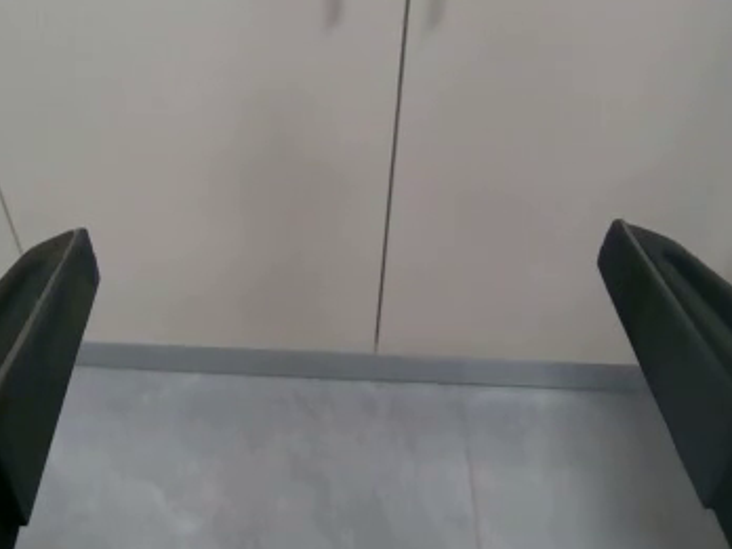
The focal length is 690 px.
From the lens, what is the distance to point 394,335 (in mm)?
858

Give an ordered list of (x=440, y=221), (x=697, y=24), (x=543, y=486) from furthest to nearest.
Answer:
(x=543, y=486)
(x=440, y=221)
(x=697, y=24)

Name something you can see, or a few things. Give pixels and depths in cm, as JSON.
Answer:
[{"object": "grey floor", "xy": [324, 503], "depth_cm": 85.4}, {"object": "closed cabinet doors", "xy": [390, 104], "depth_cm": 64.0}]

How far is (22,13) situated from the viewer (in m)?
0.57

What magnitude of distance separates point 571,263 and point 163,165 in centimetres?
44.6

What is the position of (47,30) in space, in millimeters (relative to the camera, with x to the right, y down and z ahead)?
(-281, -215, 585)

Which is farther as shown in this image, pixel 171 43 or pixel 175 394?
pixel 175 394

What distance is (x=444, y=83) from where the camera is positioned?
62.5cm

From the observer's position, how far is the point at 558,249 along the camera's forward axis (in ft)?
2.49

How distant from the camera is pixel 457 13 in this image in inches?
22.94

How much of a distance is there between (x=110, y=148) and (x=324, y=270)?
265 millimetres

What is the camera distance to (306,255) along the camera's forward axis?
764 mm

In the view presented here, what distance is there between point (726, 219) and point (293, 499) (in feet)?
1.90

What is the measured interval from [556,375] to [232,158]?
0.55 meters

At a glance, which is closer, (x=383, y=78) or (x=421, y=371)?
(x=383, y=78)

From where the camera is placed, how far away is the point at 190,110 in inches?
25.19

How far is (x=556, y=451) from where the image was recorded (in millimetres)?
926

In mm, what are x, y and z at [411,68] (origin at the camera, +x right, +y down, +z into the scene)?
(38, -181, 614)
